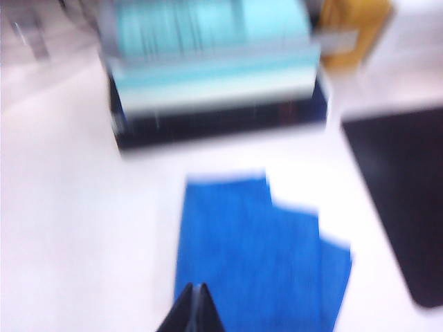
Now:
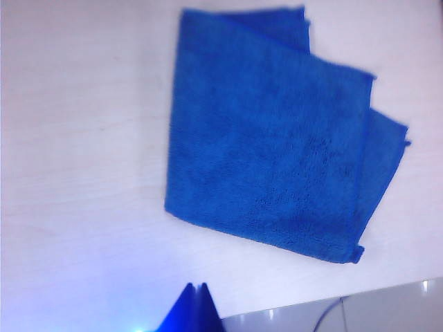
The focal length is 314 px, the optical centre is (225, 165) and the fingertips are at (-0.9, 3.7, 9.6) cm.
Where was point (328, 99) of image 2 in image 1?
[288, 233]
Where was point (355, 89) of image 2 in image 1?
[306, 226]
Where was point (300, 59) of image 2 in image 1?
[265, 209]
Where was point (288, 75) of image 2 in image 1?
[259, 218]
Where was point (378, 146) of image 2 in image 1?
[331, 264]
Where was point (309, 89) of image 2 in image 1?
[274, 227]
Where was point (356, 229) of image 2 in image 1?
[326, 327]
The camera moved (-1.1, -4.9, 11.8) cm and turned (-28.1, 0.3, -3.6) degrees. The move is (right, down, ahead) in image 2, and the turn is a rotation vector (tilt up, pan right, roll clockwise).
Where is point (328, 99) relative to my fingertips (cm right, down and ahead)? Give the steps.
In image 1: (288, 233)
Lens distortion: small
With the camera's turn undone = (288, 233) rotated by (28.1, -0.3, 3.6) degrees = (288, 80)
Shift in x = 288 - 328 = -40 px
Pixels from centre = 288 - 225 = 63 px
Depth = (focal length × move right - pixels from centre × move ahead) / shift = (314 × (-1.1) - 63 × 11.8) / (-40) = (-345.4 - 743.4) / (-40) = -1088.8 / (-40) = 27.2 cm
Right of the camera = (x - centre x) × depth / focal length = (328 - 225) × 27.2 / 314 = 8.9 cm
Down from the camera = (y - centre y) × depth / focal length = (99 - 165) × 27.2 / 314 = -5.7 cm
From the fingertips = (right, down, depth) - fingertips = (8.9, -5.7, 27.2) - (-0.9, 3.7, 9.6) = (9.8, -9.4, 17.6) cm
Would closing now pinch that exact spot? no
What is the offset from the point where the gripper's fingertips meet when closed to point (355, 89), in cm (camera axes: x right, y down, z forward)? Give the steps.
In image 1: (306, 226)
Lens distortion: small
With the camera's turn undone = (306, 226) rotated by (28.1, -0.3, 3.6) degrees = (307, 74)
Shift in x = 307 - 355 = -48 px
Pixels from centre = 307 - 225 = 82 px
Depth = (focal length × move right - pixels from centre × move ahead) / shift = (314 × (-1.1) - 82 × 11.8) / (-48) = (-345.4 - 967.6) / (-48) = -1313 / (-48) = 27.4 cm
Right of the camera = (x - centre x) × depth / focal length = (355 - 225) × 27.4 / 314 = 11.3 cm
Down from the camera = (y - centre y) × depth / focal length = (89 - 165) × 27.4 / 314 = -6.6 cm
From the fingertips = (right, down, depth) - fingertips = (11.3, -6.6, 27.4) - (-0.9, 3.7, 9.6) = (12.2, -10.3, 17.8) cm
Would closing now pinch that exact spot? no
